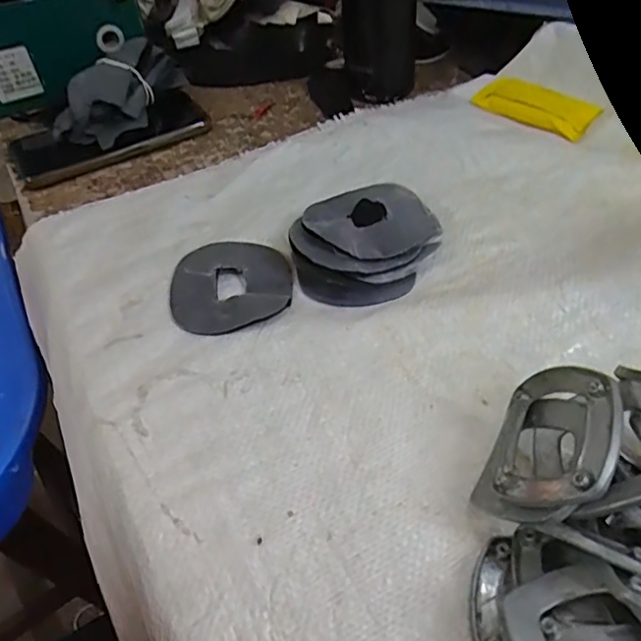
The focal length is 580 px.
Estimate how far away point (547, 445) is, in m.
0.242
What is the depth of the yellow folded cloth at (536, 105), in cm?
49.3
